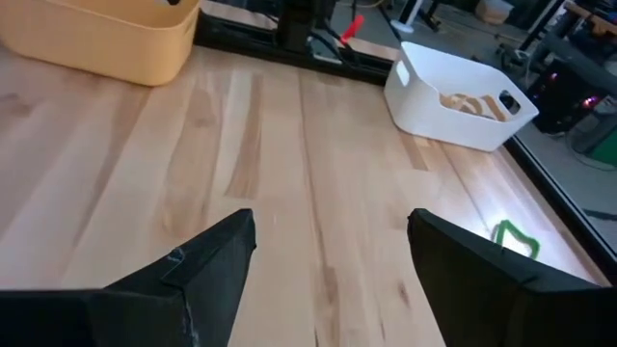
1. Looking at this image, is the white basket at (429,72) placed to the right or the left of the yellow basket at (120,39)?
right
2. if the fingers only open to 30 cm, is the white basket at (429,72) too wide for them? Answer yes or no.
No.
3. The white basket at (429,72) stays put while the yellow basket at (120,39) is moved to it. Is that move closer to the camera or farther from the camera?
farther
